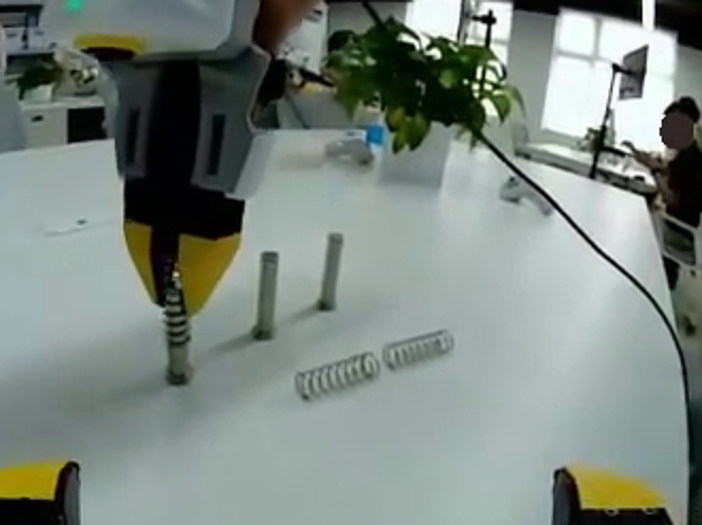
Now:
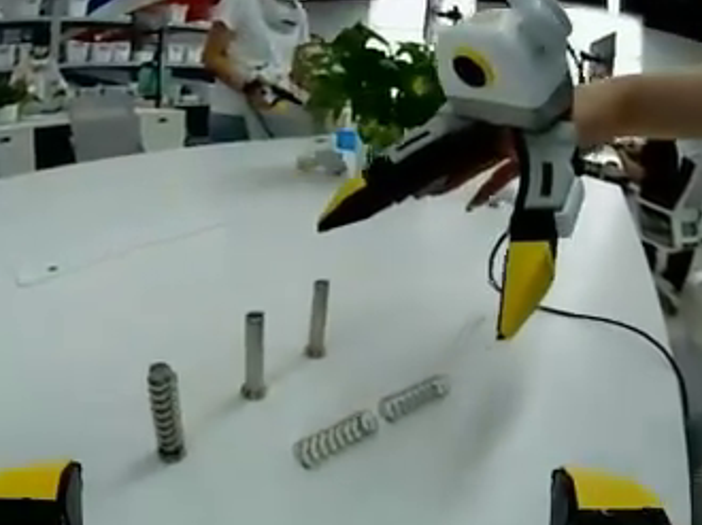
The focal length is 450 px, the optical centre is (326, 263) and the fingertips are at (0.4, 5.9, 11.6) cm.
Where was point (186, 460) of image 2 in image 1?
[192, 385]
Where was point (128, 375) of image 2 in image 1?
[144, 314]
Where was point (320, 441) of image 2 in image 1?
[322, 375]
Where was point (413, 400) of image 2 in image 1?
[417, 351]
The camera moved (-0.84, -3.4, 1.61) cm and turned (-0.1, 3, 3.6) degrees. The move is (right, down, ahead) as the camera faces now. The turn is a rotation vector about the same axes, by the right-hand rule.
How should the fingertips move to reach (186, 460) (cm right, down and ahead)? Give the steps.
Same point in image 1: (192, 385)
Lens distortion: too large to triangulate
Depth ≈ 21.9 cm
Right of the camera ≈ -7.6 cm
Down from the camera ≈ 10.6 cm
Offset = (right, down, depth) − fingertips = (-7.6, 10.6, 21.9) − (0.4, 5.9, 11.6) = (-8.0, 4.7, 10.3) cm
Between the fingers? no
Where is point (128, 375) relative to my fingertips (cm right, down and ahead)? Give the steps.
Same point in image 1: (144, 314)
Lens distortion: too large to triangulate
Depth ≈ 28.2 cm
Right of the camera ≈ -13.6 cm
Down from the camera ≈ 7.7 cm
Offset = (right, down, depth) − fingertips = (-13.6, 7.7, 28.2) − (0.4, 5.9, 11.6) = (-14.0, 1.8, 16.6) cm
Between the fingers? no
